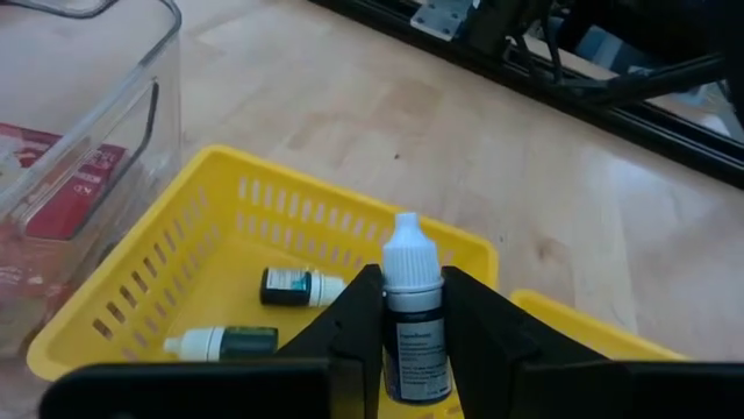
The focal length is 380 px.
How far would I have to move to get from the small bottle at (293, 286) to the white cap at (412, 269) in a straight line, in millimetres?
112
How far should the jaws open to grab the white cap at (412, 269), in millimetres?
14
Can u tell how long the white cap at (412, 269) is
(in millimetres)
21
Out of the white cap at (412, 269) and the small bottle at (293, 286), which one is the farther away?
small bottle
